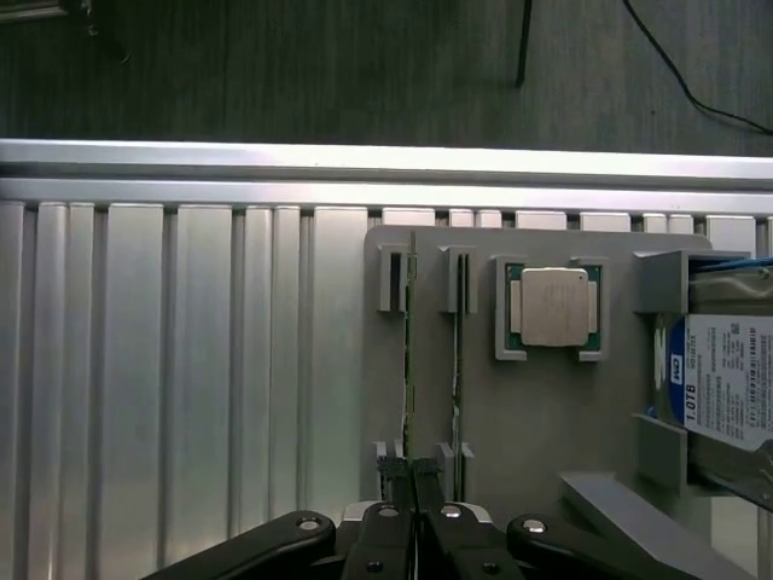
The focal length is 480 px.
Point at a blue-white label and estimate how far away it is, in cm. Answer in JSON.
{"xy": [725, 381], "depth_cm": 21.7}
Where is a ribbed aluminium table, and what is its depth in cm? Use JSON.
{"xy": [170, 364], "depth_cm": 27.4}
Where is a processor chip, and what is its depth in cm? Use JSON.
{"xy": [554, 306], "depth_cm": 26.0}
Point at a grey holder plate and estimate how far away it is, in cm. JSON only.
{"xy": [544, 423], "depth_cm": 27.1}
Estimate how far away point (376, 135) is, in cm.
112.9
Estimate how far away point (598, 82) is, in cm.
117.1
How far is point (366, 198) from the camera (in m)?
0.281
